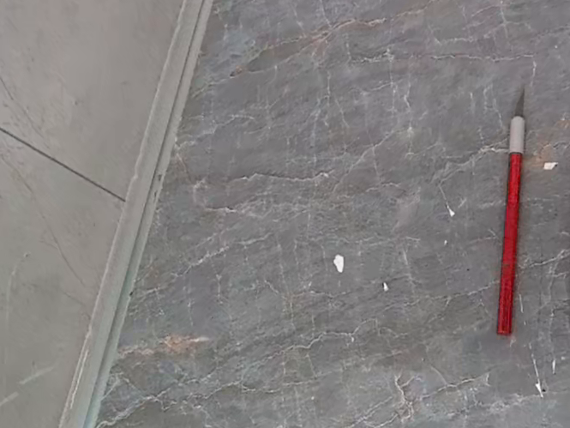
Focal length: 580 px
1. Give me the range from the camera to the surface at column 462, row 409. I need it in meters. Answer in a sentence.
In camera coordinates, the surface at column 462, row 409 has a depth of 0.266 metres.
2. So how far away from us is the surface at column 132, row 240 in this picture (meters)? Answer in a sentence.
Measured from the camera, the surface at column 132, row 240 is 0.460 metres away.
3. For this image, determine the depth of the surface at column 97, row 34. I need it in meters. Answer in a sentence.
In camera coordinates, the surface at column 97, row 34 has a depth of 0.512 metres.
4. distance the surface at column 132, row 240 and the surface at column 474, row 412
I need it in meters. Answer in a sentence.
The 3D distance between the surface at column 132, row 240 and the surface at column 474, row 412 comes to 0.285 metres.
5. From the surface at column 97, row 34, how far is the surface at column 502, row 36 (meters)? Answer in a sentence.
Going straight from the surface at column 97, row 34 to the surface at column 502, row 36 covers 0.314 metres.
